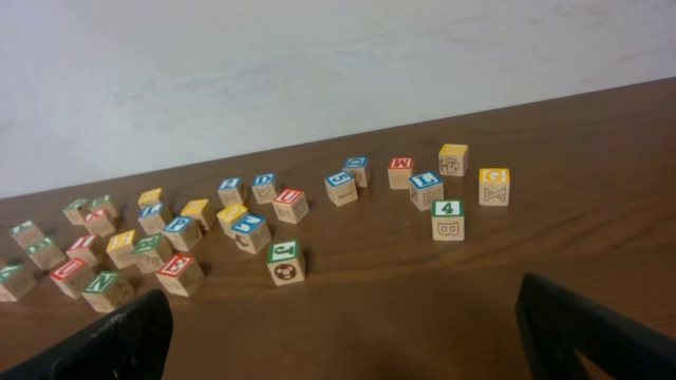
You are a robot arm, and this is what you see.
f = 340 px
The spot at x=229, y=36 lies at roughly 541 mm from the camera.
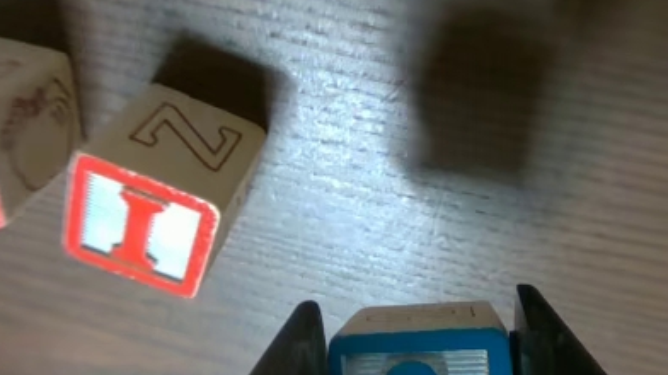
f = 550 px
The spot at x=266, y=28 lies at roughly 118 mm from the camera.
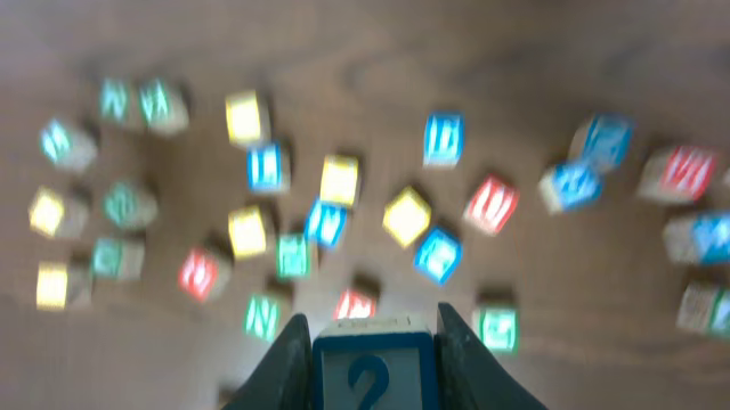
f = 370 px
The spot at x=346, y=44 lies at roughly 362 mm from the camera.
